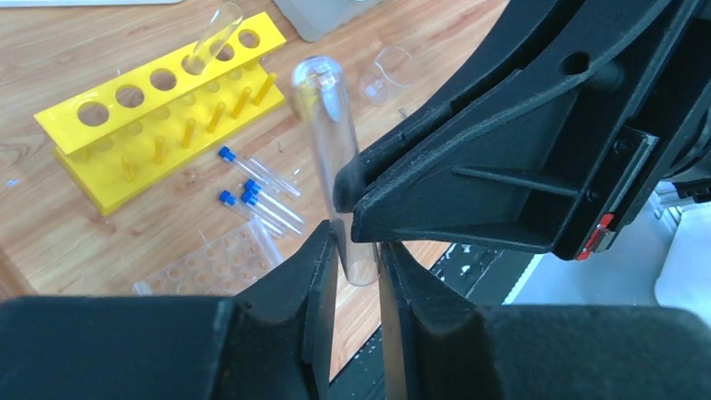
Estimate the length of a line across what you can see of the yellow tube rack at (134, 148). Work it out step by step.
True span ≈ 22.5 cm
Opposite edges: (66, 167), (258, 63)
Span in the image = √((258 − 66)² + (167 − 63)²) = 218 px
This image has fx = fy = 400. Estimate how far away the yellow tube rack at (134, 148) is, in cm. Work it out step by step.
Distance = focal length × true span / span in the image = 400 × 22.5 / 218 = 41.3 cm
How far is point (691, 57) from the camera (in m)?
0.117
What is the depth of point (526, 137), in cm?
12.7
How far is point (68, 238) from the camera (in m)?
0.370
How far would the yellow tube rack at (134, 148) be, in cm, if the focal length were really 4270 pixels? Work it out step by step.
Distance = focal length × true span / span in the image = 4270 × 22.5 / 218 = 440.7 cm
